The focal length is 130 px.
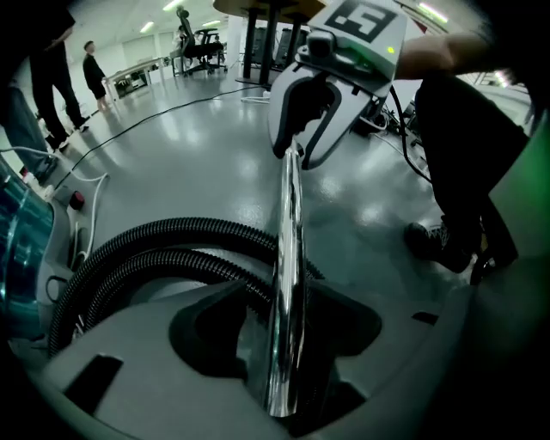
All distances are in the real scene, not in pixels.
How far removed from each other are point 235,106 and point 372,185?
0.653 metres

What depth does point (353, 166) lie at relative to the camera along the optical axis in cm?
38.5

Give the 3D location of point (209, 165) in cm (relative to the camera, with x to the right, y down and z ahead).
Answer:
(-15.9, -12.5, 28.2)

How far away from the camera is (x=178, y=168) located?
26.5 centimetres

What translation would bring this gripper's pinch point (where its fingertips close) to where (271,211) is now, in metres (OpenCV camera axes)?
(-0.016, -0.063, 0.141)

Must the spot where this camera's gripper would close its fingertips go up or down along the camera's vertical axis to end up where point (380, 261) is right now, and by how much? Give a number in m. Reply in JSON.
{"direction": "down", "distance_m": 0.049}

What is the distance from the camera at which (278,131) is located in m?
0.131

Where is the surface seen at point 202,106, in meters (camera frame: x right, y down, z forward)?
(-0.344, -0.521, 0.454)

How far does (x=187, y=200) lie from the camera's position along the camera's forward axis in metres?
0.231

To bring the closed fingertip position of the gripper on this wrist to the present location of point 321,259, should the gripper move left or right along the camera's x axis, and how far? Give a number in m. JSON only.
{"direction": "right", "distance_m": 0.078}

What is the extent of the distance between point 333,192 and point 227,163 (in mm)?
274

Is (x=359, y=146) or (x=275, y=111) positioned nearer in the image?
(x=275, y=111)

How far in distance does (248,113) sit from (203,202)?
1.490 feet

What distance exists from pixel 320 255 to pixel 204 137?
449 millimetres

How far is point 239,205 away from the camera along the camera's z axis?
245 mm

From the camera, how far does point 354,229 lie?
26.5cm

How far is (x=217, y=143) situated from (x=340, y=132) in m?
0.347

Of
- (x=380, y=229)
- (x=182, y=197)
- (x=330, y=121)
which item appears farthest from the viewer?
(x=380, y=229)

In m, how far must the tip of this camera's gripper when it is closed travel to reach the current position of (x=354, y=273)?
0.192

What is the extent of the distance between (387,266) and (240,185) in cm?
38.4

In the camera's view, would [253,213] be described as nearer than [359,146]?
Yes

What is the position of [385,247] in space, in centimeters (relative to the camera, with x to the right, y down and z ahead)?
(27.1, 7.4, 25.8)

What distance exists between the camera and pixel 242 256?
19.3 cm

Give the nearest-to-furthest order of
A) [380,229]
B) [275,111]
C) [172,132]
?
[275,111]
[380,229]
[172,132]

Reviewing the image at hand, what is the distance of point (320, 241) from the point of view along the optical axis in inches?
9.47

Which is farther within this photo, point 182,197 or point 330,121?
point 182,197

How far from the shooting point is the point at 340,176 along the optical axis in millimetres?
344
